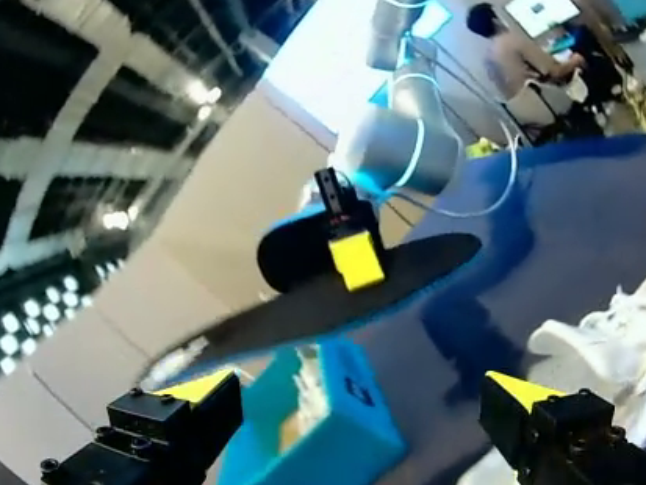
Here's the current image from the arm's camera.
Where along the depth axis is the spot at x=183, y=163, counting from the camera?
That's 572.5 cm.
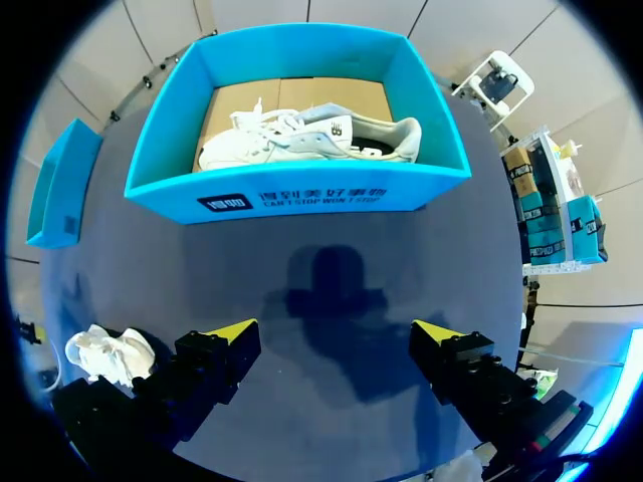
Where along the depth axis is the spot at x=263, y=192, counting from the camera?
That's 19.8 cm.
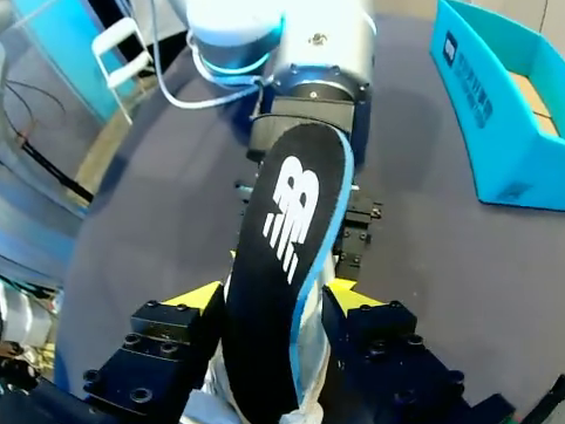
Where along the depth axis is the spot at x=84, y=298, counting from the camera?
That's 29.8 cm.
